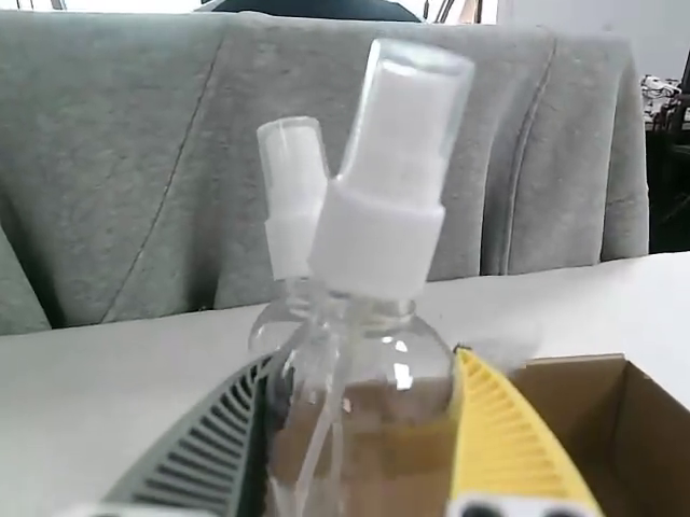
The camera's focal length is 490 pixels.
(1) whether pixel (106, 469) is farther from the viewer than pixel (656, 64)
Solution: No
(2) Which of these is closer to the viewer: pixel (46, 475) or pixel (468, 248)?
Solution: Pixel (46, 475)
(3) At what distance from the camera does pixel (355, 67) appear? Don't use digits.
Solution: Two hundred ninety-seven millimetres
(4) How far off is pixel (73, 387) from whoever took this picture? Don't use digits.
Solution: Two hundred eighty-three millimetres
